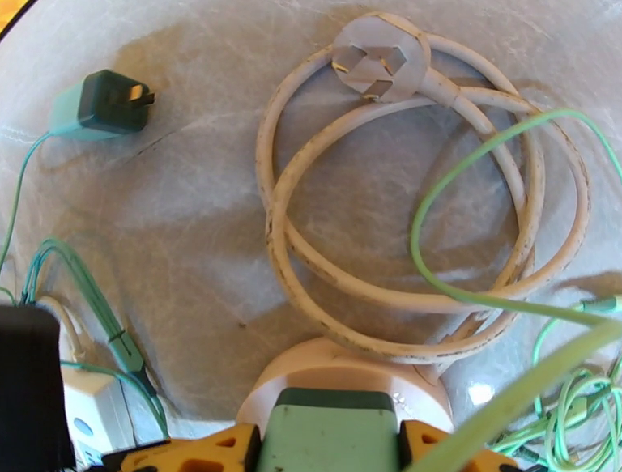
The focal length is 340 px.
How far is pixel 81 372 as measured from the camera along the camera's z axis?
6.43 inches

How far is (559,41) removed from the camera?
0.11 m

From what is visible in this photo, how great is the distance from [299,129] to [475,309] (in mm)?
104

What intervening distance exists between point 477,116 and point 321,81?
6.7cm

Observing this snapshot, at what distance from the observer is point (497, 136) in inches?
4.70

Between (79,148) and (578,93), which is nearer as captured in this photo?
(578,93)

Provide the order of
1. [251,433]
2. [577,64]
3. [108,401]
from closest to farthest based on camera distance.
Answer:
1. [251,433]
2. [577,64]
3. [108,401]

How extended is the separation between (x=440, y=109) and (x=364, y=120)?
33 millimetres

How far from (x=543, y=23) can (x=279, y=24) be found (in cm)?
13.3

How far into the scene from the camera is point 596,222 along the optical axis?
0.12 metres

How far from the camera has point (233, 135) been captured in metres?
0.15

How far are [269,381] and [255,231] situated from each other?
0.209ft

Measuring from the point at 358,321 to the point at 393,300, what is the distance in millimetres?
20

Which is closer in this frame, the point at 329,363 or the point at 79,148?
the point at 329,363

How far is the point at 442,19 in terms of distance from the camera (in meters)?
0.12

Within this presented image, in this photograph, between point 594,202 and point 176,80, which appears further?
point 176,80

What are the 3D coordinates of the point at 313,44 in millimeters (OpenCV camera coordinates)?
(0, -87, 136)

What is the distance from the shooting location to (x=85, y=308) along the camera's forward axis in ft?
0.58

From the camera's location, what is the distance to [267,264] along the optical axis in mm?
149

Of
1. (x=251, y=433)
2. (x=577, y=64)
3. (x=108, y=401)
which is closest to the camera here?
(x=251, y=433)

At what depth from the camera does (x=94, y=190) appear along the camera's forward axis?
16.6 cm

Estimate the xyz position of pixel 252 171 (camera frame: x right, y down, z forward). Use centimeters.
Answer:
(-2.6, -2.8, 14.6)

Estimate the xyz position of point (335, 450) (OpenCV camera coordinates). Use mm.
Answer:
(6, 54, 74)
